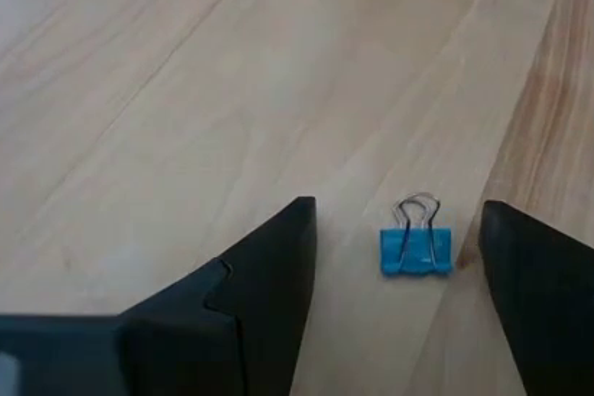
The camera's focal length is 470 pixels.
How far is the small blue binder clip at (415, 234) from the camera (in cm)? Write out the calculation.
True size ~ 1.9 cm
Edge pixels: (414, 194), (416, 274)
Size in the image = sqrt((416 - 414)**2 + (274 - 194)**2) = 80 px
Depth = focal length * true size / size in the image = 470 * 1.9 / 80 = 11.2 cm
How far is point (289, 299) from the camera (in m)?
0.083
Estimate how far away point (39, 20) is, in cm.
13.6
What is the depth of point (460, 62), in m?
0.131
